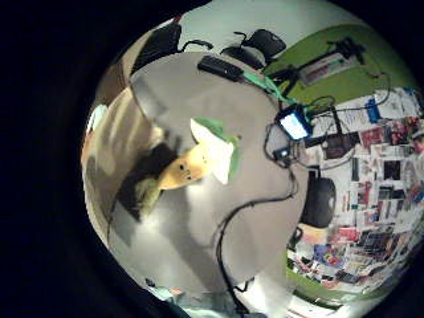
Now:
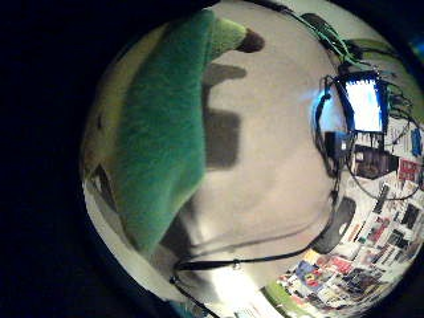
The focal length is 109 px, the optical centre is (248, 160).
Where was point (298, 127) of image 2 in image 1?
[256, 157]
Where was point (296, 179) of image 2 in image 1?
[261, 174]
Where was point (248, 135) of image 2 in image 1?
[242, 165]
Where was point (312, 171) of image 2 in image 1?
[268, 169]
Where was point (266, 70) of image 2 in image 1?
[241, 141]
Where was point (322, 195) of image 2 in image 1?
[280, 178]
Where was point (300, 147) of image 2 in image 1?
[259, 163]
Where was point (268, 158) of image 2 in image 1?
[249, 170]
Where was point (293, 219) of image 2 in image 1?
[267, 190]
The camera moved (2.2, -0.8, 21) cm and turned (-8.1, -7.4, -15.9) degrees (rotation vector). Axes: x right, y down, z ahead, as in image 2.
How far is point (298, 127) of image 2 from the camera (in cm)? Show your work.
Same point in image 1: (256, 157)
Lens distortion: too large to triangulate
Depth ≈ 9.7 cm
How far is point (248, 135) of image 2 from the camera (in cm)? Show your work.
Same point in image 1: (242, 165)
Lens distortion: small
Without the rotation = (242, 165) rotated by (8.1, 7.4, 15.9) degrees = (257, 150)
Parallax in y = 150 − 135 = 15 px
Pixels from centre = 150 − 160 = -10 px
Depth = (focal length × move down − pixels from centre × move ahead) ÷ parallax = (109 × (-0.8) − (-10) × 21) ÷ 15 = (-87.2 − (-210)) ÷ 15 = 122.8 ÷ 15 = 8.2 cm
